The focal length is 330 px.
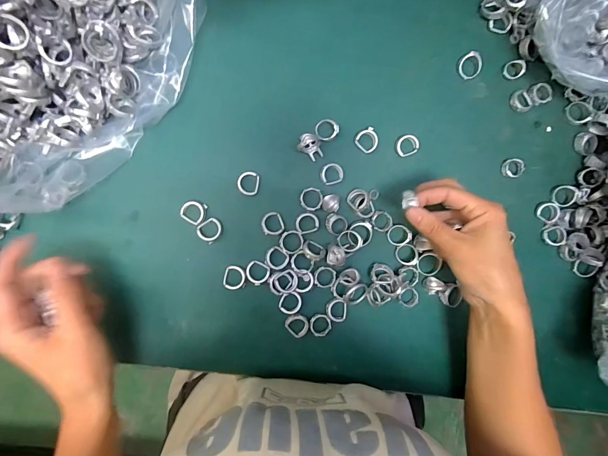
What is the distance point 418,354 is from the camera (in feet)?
1.224

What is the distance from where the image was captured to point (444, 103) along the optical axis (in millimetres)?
369

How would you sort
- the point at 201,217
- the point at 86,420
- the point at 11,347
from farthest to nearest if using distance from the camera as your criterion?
the point at 201,217 > the point at 86,420 > the point at 11,347

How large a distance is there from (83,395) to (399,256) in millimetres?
310

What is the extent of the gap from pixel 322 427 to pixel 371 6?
39.7 centimetres

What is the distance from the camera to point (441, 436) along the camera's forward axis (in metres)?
0.527

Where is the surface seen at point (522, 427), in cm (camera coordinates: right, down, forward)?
(19.4, 17.8, 29.6)

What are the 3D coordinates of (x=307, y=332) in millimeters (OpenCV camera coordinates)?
(4, 110, 350)

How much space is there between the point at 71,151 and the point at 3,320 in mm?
160

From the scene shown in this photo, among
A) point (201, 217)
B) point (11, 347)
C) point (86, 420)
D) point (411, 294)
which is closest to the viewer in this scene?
point (11, 347)

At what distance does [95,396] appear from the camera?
0.259 meters

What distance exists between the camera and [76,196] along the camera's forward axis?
1.053 feet

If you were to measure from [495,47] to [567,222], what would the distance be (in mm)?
215

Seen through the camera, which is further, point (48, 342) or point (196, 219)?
point (196, 219)

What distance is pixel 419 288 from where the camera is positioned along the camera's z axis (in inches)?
14.35

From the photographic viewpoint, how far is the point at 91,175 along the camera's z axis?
323 millimetres

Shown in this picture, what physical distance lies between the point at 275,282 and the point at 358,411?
0.141 metres

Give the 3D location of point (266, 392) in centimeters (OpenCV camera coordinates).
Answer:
(-3.1, 13.6, 27.5)

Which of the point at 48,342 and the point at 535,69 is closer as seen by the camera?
the point at 48,342

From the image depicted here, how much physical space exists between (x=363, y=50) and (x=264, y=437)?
36.5 cm

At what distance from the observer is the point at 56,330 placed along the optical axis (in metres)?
0.245

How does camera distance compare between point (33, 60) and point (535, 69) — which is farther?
point (535, 69)

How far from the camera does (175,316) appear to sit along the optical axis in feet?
1.113
